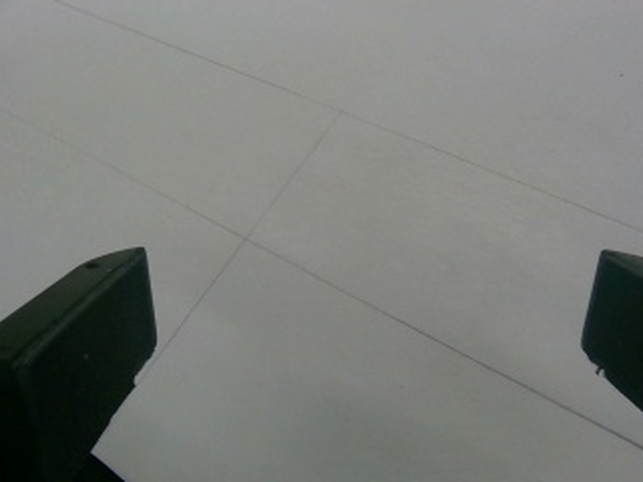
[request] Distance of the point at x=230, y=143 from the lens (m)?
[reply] It's roughly 0.243 m from the lens.
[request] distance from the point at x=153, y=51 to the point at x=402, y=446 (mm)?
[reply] I'd say 272 mm.
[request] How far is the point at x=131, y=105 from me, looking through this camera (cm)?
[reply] Its depth is about 26.2 cm.
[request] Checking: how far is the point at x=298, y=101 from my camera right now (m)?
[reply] Maybe 0.253 m.
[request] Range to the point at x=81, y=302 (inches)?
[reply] 2.6 in, roughly.
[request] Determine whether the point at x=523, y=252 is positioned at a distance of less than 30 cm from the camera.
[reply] Yep.
